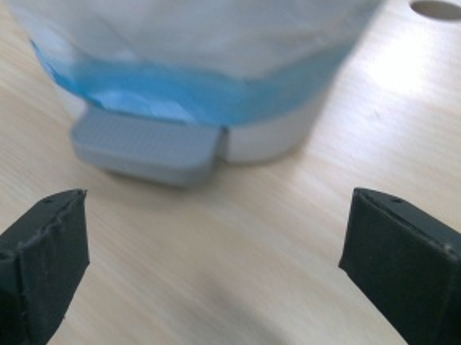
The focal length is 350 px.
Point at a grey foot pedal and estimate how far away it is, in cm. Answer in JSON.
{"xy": [162, 152], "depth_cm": 15.2}
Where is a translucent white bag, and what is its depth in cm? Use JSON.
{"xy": [213, 58], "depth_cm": 14.0}
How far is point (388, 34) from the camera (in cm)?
28.9
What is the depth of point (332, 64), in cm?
15.1
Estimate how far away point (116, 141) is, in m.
0.157
